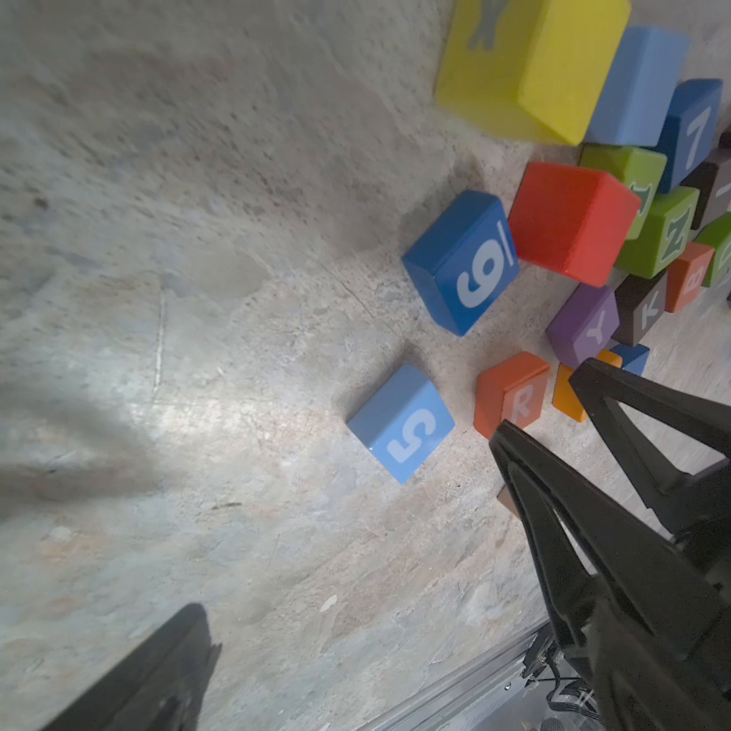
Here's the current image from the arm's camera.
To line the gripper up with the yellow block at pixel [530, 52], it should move 3 centimeters right and 11 centimeters up.
